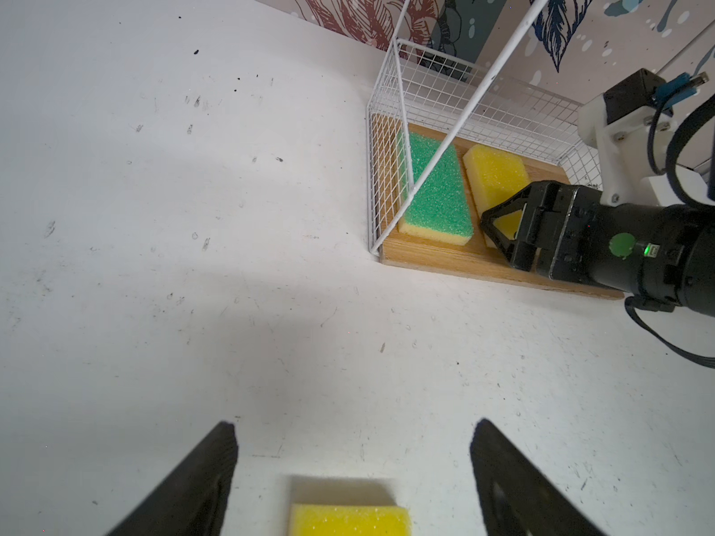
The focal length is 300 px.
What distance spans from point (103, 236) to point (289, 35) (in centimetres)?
33.5

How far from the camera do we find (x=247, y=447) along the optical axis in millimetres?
187

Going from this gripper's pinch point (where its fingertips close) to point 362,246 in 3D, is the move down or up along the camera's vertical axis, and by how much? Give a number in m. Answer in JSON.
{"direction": "up", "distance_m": 0.068}

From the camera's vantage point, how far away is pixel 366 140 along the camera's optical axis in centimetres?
34.6

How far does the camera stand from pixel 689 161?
0.627 m

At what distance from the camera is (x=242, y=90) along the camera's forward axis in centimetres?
32.0

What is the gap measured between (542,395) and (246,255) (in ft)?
0.914

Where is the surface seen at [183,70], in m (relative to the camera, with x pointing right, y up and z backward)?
(-0.182, 0.192, -0.307)

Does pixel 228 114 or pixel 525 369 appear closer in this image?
pixel 525 369

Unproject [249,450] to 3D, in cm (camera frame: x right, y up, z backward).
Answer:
(-6.7, -10.5, -18.7)

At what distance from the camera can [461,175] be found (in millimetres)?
317

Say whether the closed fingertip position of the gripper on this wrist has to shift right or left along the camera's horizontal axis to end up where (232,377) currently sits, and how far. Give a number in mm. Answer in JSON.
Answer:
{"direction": "left", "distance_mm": 81}

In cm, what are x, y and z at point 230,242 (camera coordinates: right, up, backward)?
(-10.3, 2.0, -24.1)

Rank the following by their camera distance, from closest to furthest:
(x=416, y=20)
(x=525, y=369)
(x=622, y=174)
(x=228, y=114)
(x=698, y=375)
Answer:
(x=622, y=174) → (x=525, y=369) → (x=228, y=114) → (x=698, y=375) → (x=416, y=20)

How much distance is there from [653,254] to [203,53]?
17.11 inches

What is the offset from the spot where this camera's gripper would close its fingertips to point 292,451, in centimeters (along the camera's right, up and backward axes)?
(-3.9, -6.0, -9.8)

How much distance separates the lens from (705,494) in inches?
10.97

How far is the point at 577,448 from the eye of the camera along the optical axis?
25.9 cm

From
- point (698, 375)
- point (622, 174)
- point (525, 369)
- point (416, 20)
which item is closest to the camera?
point (622, 174)

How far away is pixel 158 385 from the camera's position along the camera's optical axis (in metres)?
0.186

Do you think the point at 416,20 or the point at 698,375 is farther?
the point at 416,20

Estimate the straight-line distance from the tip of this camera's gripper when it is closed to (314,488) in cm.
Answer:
12.5

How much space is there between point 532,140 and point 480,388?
0.393 m

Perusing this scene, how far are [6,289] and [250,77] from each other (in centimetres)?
27.7

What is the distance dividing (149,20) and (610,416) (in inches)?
23.68

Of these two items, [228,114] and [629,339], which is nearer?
[228,114]

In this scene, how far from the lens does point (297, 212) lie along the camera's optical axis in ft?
0.897
